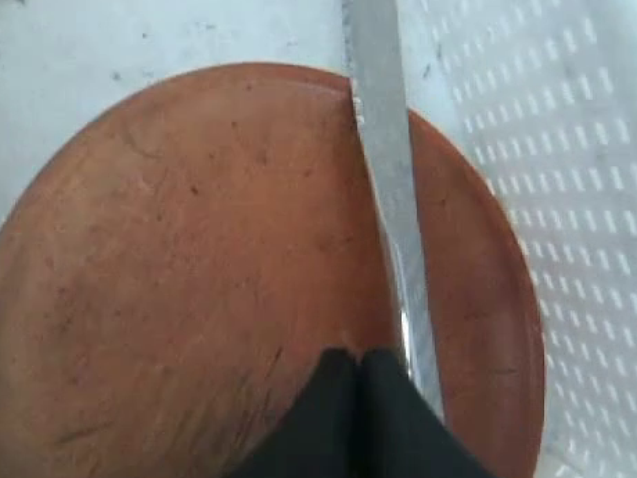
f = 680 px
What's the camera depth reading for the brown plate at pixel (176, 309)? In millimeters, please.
155

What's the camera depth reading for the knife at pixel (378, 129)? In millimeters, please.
172

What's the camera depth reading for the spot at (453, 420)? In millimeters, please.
184

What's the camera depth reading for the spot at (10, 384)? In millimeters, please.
135

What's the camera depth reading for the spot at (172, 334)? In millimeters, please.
154

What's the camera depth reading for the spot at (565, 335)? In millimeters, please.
187

